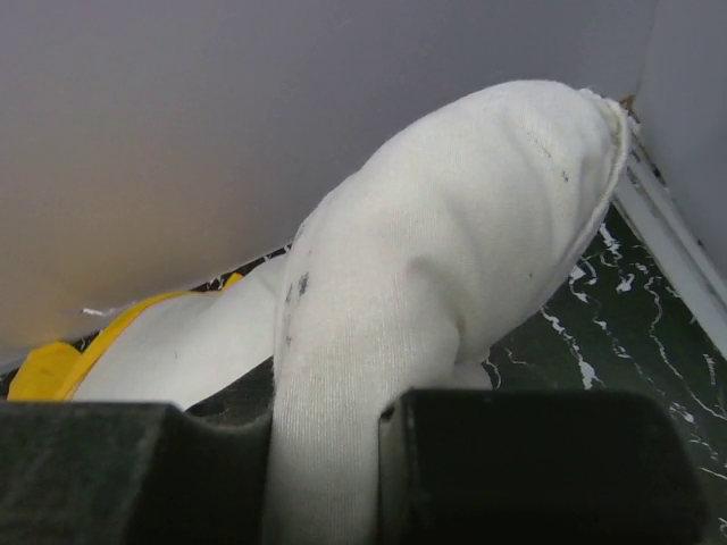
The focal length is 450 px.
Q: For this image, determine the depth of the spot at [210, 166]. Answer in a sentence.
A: The range from the camera to the spot at [210, 166] is 50.8 cm.
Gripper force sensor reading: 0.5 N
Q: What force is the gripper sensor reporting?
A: The gripper force sensor is reporting 0.5 N.
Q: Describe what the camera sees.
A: A soft white fabric item with a few dark marks is between the dark jaws of a gripper. Behind it on the left is another white item with yellow edging. They are in front of plain greyish walls, above a dark floor with white vein-like markings.
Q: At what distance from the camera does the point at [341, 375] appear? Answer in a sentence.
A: In camera coordinates, the point at [341, 375] has a depth of 7.3 cm.
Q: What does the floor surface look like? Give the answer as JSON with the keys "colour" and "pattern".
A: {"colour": "dark green or black", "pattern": "white marble-like veins"}
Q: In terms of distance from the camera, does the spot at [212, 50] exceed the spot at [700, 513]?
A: Yes
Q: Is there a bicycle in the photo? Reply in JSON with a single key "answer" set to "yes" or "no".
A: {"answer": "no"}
